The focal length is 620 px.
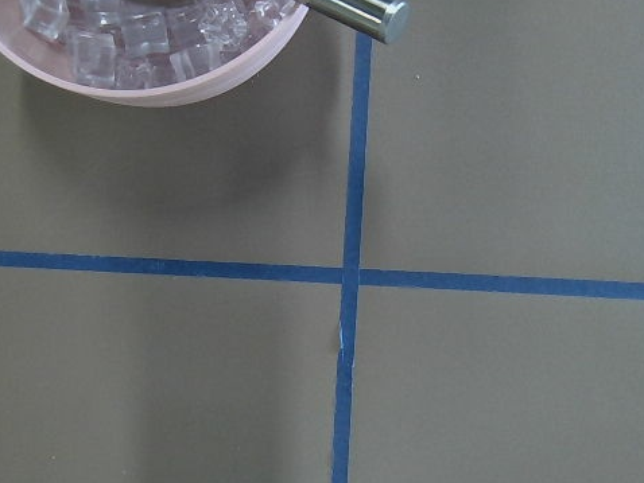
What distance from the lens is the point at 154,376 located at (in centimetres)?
38.2

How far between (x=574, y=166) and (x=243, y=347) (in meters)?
0.231

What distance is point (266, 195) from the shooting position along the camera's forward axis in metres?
0.391

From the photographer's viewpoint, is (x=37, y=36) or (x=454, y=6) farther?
(x=454, y=6)

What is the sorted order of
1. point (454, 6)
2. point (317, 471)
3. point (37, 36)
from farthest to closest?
point (454, 6)
point (317, 471)
point (37, 36)

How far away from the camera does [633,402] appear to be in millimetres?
372

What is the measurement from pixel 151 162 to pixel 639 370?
0.323 meters

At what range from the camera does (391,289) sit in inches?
15.08

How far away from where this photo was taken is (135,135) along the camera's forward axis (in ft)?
1.305

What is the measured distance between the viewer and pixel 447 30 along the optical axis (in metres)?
0.398

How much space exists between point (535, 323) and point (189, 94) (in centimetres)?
24.0

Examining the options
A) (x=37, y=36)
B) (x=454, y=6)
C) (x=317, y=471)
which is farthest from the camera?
(x=454, y=6)

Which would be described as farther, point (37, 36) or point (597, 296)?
point (597, 296)

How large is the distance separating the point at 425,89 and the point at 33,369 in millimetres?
303

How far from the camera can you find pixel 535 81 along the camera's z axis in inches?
15.46

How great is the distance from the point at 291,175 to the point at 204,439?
0.173m

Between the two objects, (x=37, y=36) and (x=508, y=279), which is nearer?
(x=37, y=36)

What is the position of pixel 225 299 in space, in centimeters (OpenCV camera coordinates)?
(-6.0, 3.6, 38.6)

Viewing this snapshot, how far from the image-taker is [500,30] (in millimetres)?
397

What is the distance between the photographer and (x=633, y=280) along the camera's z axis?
37.9 centimetres

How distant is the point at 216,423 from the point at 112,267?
0.118 meters

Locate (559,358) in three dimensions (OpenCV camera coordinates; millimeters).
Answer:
(142, 70, 376)

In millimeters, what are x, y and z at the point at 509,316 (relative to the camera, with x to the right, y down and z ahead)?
(113, 46, 379)
